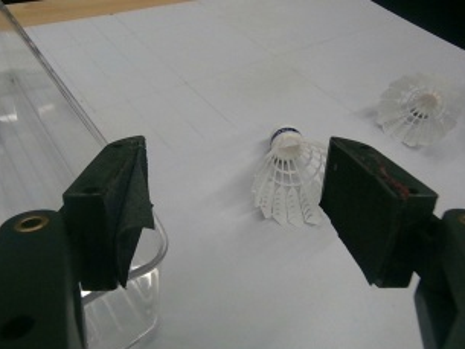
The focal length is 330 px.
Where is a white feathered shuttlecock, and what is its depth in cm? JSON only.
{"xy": [418, 108], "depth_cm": 30.8}
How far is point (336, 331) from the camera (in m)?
0.180
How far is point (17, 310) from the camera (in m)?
0.052
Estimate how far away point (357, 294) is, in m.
0.197
